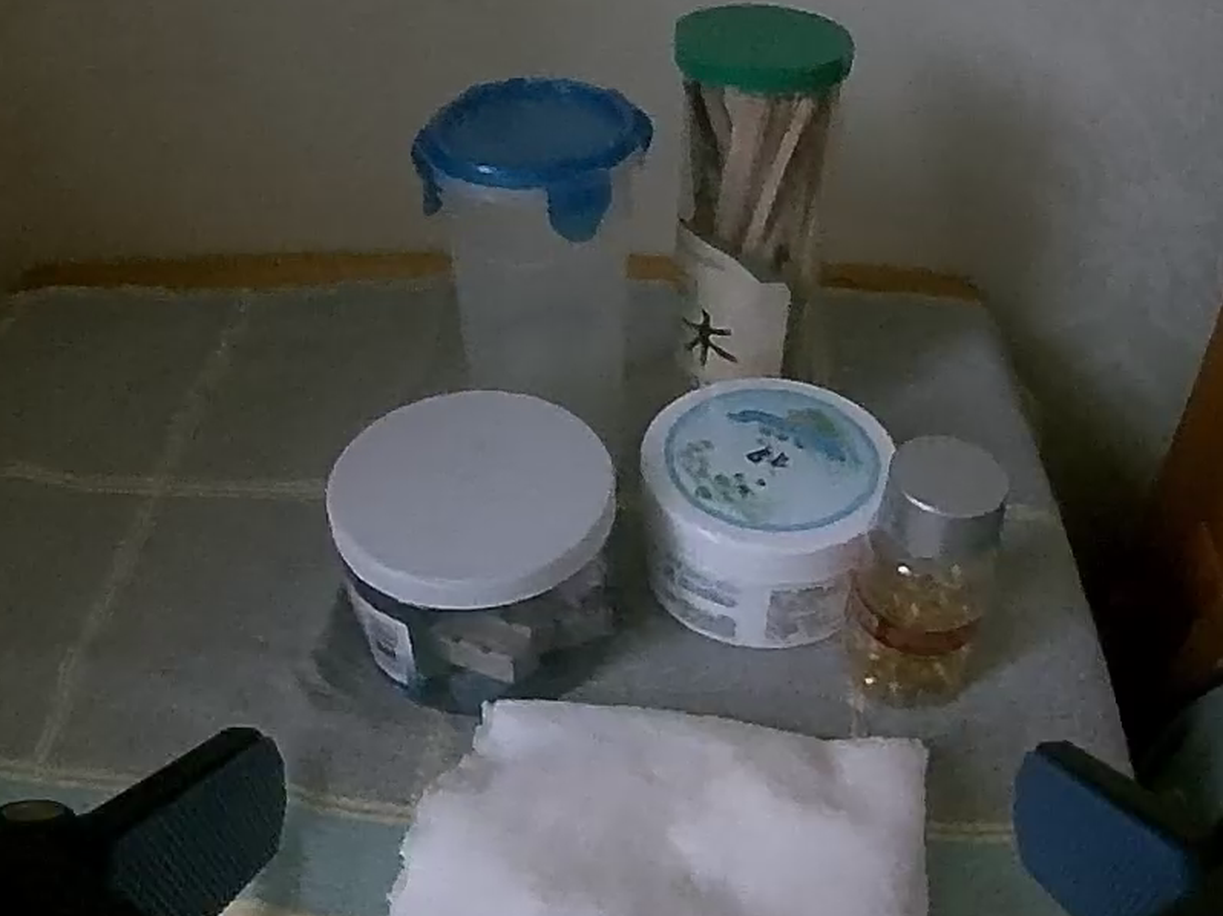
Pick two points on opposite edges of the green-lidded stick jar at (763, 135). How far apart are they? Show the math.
Real size ≈ 14.9 cm
Endpoints: (763, 5), (763, 377)
Apparent size = 377 - 5 = 372 px
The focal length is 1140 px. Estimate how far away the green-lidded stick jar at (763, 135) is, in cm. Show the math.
Distance from the camera = focal length × real size / apparent size = 1140 × 14.9 / 372 = 45.7 cm
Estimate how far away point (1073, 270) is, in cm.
60.7
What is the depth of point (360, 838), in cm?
34.9
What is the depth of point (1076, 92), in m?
0.54
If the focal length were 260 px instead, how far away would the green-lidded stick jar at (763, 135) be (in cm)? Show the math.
Distance from the camera = focal length × real size / apparent size = 260 × 14.9 / 372 = 10.4 cm
